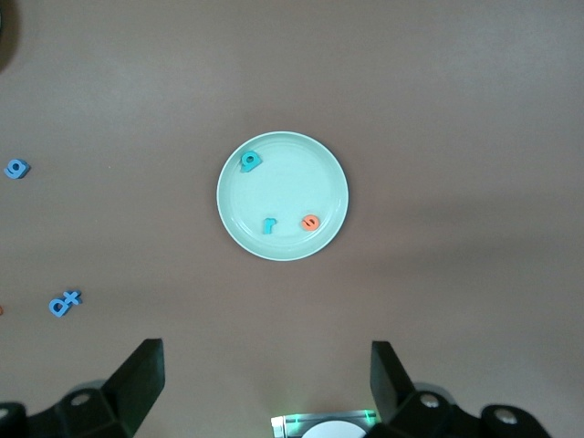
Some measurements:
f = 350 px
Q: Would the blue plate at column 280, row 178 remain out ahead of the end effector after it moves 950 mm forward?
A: no
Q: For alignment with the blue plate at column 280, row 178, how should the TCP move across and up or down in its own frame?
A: left by 7 mm and up by 80 mm
